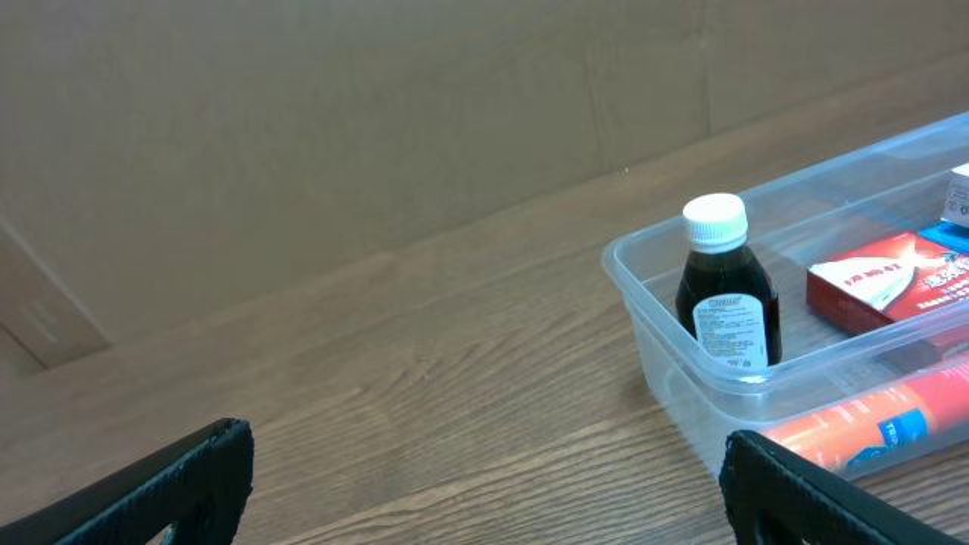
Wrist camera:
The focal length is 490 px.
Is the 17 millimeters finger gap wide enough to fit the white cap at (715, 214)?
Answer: No.
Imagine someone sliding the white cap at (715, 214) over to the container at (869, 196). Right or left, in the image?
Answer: right
